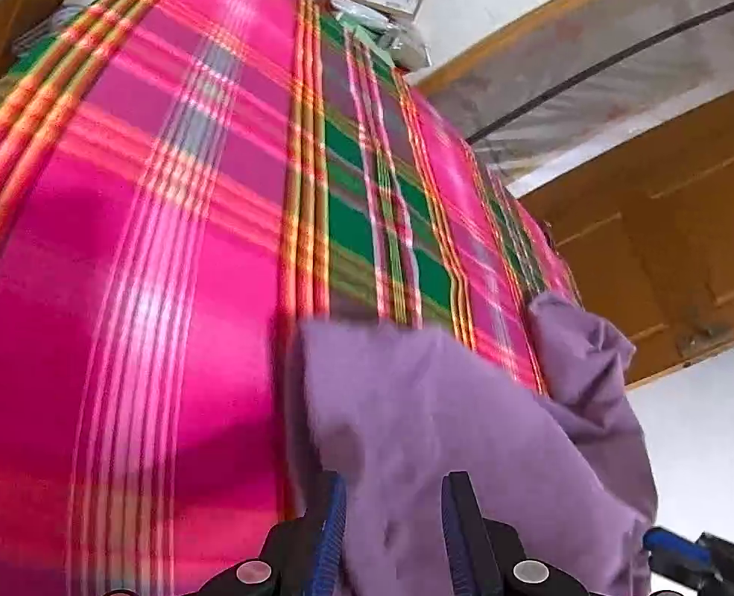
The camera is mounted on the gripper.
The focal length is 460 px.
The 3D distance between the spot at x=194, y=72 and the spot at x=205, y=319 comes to 149 millimetres.
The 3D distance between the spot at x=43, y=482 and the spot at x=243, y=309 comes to 101 millimetres.
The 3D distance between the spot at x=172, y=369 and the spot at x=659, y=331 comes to 1425 millimetres.
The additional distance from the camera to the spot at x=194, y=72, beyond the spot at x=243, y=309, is 43 millimetres.
